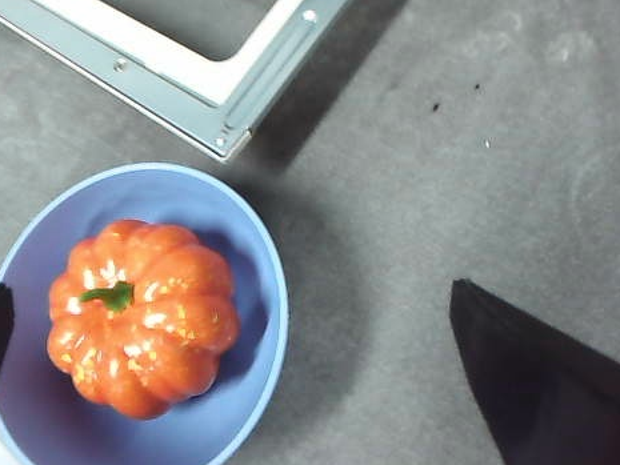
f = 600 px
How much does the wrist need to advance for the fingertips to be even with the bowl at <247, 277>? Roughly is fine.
6 inches

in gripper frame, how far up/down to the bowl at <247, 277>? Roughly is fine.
down 3 inches

